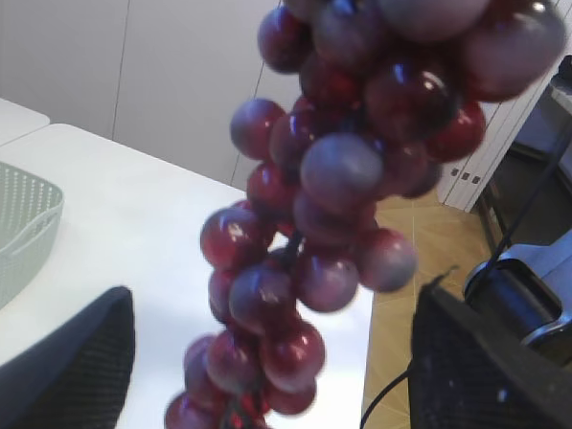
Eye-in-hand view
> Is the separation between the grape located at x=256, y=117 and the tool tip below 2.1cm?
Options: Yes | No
No
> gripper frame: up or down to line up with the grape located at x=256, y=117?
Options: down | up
up
